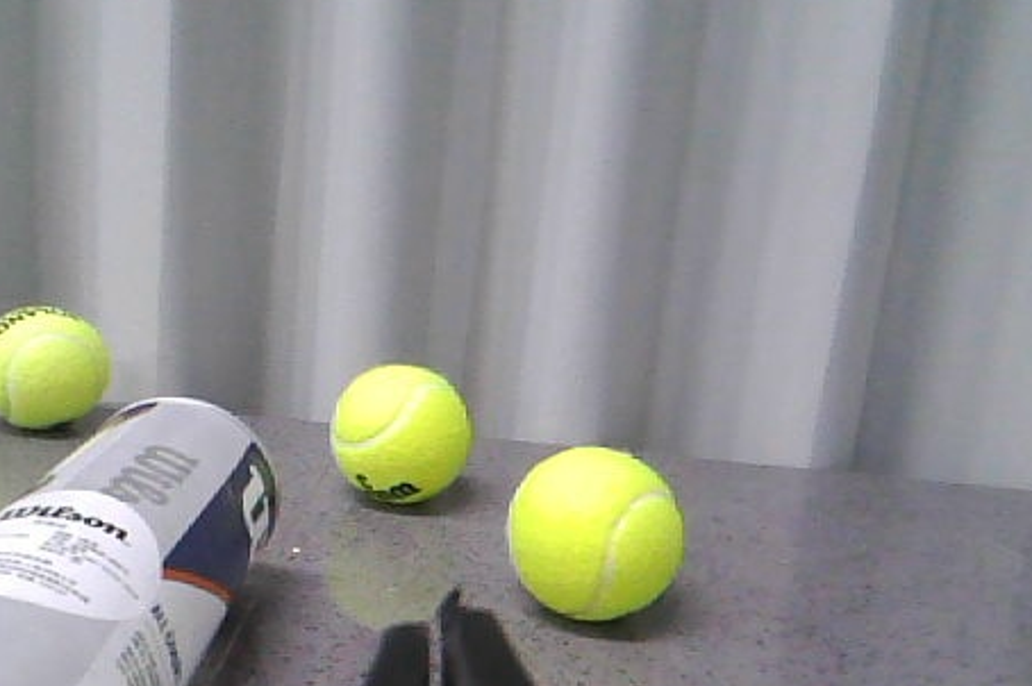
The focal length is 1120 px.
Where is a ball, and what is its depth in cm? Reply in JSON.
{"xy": [594, 523], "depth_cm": 40.5}
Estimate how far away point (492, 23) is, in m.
0.643
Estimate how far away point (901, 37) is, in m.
0.609
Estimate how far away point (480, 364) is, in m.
0.695
